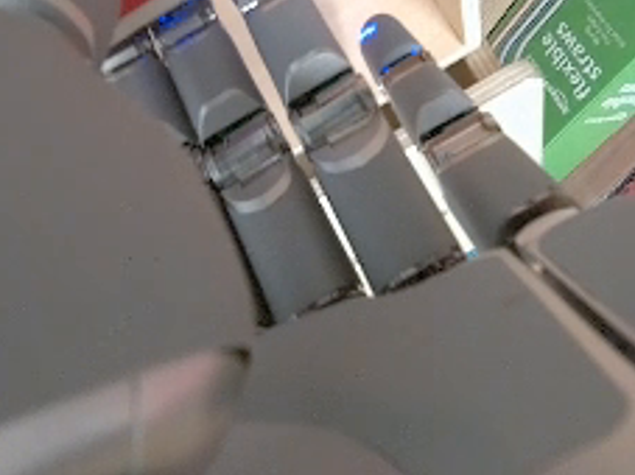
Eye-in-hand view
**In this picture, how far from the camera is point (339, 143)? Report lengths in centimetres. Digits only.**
12.4

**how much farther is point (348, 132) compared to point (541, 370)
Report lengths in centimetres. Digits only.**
6.2

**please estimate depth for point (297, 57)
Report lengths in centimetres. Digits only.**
13.1

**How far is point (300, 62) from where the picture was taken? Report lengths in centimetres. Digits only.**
13.1

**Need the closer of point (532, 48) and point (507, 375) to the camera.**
point (507, 375)

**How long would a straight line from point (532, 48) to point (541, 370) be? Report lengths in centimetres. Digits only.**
34.6

